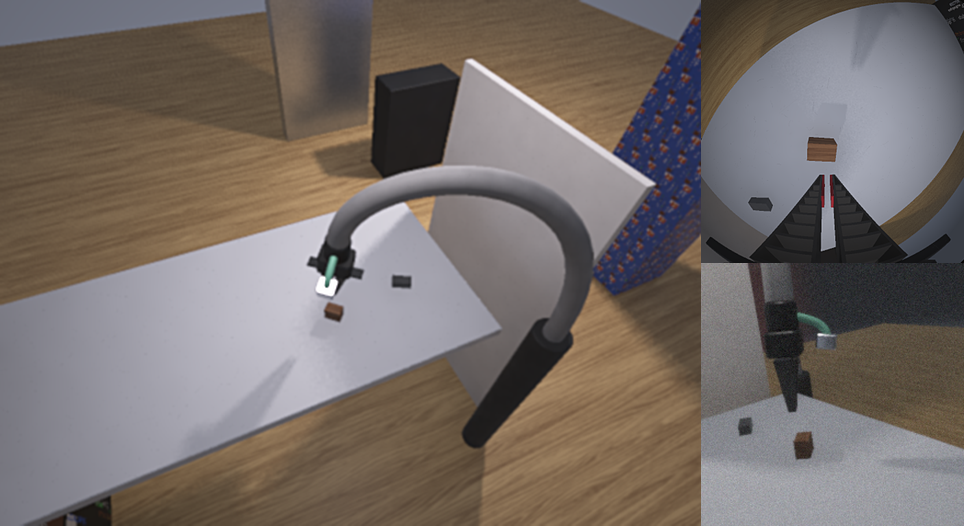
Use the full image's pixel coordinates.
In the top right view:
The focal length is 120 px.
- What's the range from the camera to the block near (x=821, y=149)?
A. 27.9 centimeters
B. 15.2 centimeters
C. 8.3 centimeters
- B
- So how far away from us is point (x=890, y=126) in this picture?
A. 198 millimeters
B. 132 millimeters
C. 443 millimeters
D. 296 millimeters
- A
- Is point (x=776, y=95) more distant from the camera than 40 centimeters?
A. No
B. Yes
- A
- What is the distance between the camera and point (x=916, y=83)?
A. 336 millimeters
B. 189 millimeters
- B
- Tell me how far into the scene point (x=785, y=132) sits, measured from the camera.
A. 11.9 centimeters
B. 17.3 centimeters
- B
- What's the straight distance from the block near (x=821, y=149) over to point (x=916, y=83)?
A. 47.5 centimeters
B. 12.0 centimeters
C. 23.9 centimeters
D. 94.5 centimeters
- C
